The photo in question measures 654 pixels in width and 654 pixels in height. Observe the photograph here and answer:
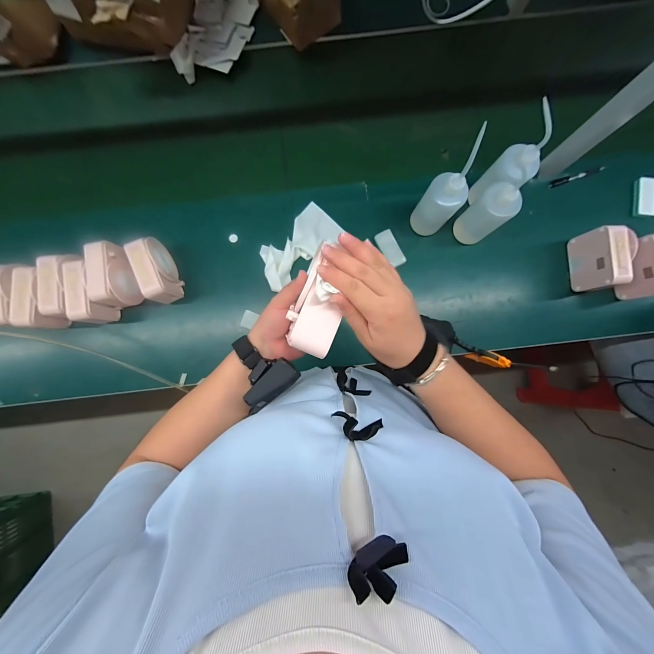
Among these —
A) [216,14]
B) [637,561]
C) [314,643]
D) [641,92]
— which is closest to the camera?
[314,643]

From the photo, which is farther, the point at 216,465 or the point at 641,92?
the point at 641,92

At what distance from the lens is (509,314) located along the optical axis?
25.38 inches

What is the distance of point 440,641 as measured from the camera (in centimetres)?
15.4

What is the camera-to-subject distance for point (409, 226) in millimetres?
662

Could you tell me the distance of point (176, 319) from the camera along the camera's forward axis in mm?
655

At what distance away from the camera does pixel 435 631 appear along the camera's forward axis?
157 millimetres

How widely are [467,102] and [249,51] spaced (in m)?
0.609

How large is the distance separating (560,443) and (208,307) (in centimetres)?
154.7

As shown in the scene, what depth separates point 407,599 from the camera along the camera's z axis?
167 mm

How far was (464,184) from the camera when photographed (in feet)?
1.643

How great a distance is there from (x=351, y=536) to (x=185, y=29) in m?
1.049

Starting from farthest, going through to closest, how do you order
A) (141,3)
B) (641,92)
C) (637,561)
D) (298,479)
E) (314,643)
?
(637,561) → (141,3) → (641,92) → (298,479) → (314,643)

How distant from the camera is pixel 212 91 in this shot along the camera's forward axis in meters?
0.725

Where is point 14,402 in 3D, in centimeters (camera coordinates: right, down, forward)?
(-73.9, 17.8, 64.8)

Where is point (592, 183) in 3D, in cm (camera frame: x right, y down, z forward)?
(64.2, -34.7, 66.3)

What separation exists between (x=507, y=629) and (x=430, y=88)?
1109mm

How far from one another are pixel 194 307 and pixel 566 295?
2.943 ft

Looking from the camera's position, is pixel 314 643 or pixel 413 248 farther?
pixel 413 248

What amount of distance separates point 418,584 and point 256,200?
817 millimetres

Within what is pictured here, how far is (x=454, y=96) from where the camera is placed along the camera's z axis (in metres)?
0.798

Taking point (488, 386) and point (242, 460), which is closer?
point (242, 460)

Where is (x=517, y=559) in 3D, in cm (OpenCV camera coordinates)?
(13.8, 16.8, 19.8)
